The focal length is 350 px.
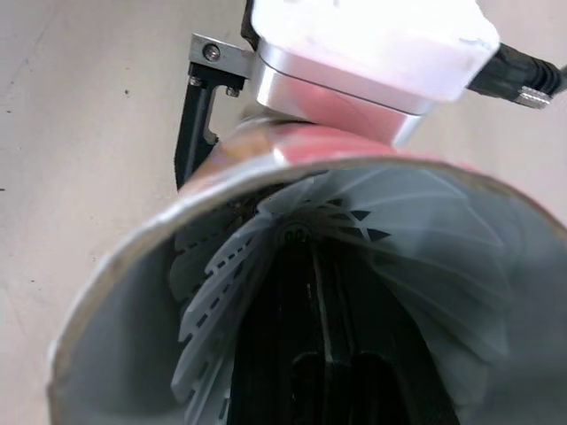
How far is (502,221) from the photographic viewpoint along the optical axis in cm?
6.3

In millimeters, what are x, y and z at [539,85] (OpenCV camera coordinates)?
(68, -34, 90)

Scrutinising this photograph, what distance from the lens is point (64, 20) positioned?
167 millimetres

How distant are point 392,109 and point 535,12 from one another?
0.715 ft

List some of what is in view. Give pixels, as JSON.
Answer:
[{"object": "white shuttlecock", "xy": [221, 284]}]

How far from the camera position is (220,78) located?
4.58 inches

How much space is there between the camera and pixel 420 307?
85mm

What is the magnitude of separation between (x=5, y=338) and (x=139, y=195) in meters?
0.097

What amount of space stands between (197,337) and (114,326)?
0.015 m

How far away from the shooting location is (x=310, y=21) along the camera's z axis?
2.45 inches

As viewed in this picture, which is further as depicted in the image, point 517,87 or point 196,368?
point 517,87

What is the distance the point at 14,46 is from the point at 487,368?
22.7 cm

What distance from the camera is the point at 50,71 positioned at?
16.7 cm

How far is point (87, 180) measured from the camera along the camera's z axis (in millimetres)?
172

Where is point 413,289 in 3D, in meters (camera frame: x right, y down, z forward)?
(0.032, 0.019, 0.087)

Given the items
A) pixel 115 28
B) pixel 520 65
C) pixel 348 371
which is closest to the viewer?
pixel 348 371

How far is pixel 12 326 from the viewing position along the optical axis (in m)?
0.170
